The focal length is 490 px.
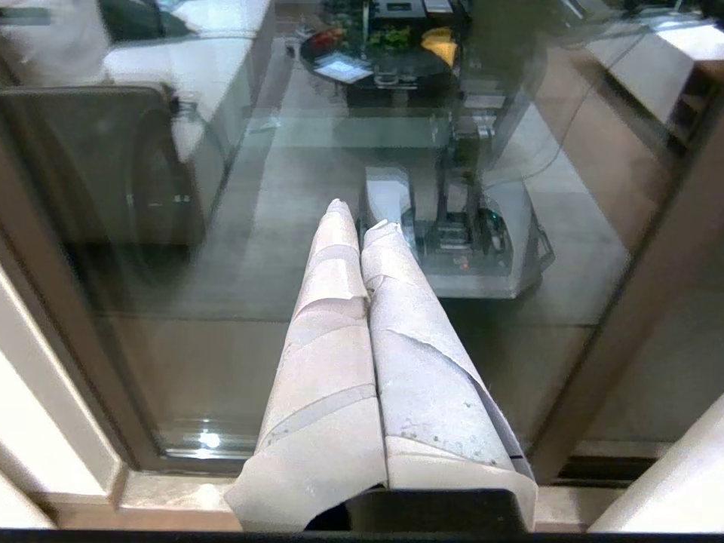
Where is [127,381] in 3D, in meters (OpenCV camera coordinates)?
(-0.447, 0.210, 0.891)

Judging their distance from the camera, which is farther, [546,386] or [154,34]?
[546,386]

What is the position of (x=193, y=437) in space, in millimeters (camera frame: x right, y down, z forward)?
(-384, 381, 1077)

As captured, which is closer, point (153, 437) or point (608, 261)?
point (608, 261)

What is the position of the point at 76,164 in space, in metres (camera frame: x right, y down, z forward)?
(-0.375, -0.140, 0.612)

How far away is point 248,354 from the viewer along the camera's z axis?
87.4cm

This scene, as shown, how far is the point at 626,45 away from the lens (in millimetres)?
531

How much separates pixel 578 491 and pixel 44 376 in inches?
45.39

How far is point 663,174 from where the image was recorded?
0.626 metres

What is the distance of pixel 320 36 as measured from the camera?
0.528 metres

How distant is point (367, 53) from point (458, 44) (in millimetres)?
97

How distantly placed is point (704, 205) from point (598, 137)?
0.163m

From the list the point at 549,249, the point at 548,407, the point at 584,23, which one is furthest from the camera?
the point at 548,407

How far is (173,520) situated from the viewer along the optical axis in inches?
40.08

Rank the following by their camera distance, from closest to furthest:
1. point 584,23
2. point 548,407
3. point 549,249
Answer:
point 584,23 < point 549,249 < point 548,407

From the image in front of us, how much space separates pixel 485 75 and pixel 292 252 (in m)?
0.349

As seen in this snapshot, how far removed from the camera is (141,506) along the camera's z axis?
103.2 centimetres

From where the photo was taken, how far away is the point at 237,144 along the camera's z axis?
0.612 metres

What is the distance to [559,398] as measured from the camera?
951mm

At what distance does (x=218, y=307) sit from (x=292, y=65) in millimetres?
417

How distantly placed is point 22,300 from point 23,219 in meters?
0.157

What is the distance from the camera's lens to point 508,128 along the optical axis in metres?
0.601

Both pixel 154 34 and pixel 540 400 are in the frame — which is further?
pixel 540 400
